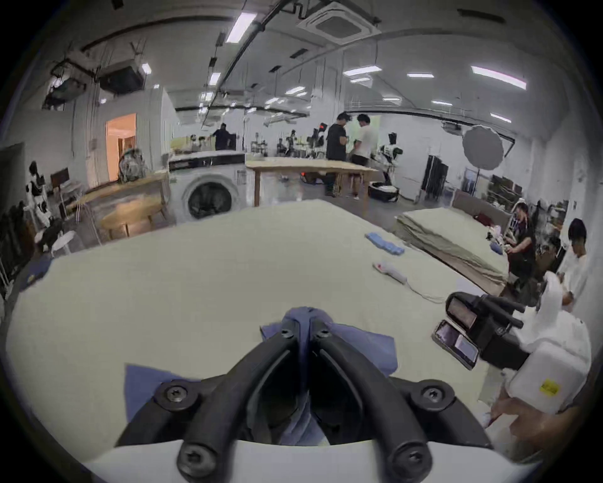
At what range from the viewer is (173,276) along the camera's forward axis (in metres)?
0.441

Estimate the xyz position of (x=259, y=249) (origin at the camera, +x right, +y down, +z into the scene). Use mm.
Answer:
(-146, 27, 611)

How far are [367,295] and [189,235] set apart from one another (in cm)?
69.8

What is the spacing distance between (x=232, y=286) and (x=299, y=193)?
129.29 inches

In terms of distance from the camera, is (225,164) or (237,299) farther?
(225,164)

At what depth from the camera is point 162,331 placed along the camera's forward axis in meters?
0.285

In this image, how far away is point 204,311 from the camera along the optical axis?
363 millimetres

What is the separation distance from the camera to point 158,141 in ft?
12.307

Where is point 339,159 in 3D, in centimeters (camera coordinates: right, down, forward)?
(71.7, -156.1, 311.8)

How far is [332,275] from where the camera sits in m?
0.529

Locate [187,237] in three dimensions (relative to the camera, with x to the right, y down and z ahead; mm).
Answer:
(-469, -17, 636)

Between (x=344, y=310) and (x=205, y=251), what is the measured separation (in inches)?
19.23

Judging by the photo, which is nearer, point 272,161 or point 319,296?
point 319,296

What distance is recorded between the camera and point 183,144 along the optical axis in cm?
519.5

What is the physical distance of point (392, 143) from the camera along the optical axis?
10.493 ft

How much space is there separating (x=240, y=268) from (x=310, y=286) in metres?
0.217

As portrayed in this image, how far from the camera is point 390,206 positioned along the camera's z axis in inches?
136.30

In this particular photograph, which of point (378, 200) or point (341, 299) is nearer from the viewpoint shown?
point (341, 299)

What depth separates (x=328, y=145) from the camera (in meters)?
3.110

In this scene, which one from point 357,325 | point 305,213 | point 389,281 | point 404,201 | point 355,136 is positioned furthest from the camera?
point 404,201

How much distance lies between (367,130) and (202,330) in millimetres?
3857

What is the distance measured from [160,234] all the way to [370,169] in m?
2.314

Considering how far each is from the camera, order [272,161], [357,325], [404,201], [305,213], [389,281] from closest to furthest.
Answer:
[357,325]
[389,281]
[305,213]
[272,161]
[404,201]
